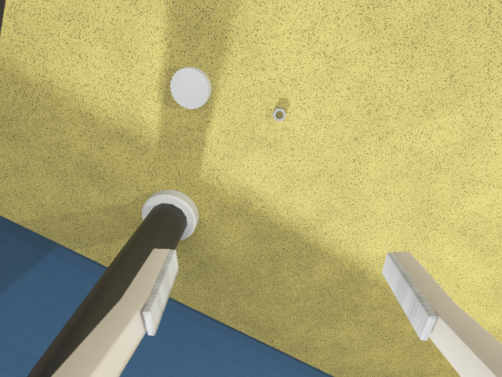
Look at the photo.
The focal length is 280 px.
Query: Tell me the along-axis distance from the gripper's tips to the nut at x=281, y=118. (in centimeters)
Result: 29.2 cm.
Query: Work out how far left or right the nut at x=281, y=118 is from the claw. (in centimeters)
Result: Right by 2.4 cm.
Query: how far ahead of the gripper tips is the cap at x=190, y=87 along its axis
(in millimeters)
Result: 288 mm.
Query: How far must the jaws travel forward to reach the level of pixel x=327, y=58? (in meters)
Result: 0.295 m.
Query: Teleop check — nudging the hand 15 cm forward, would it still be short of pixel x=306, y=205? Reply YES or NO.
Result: YES.
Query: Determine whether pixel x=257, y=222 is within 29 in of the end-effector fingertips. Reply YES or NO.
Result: YES.
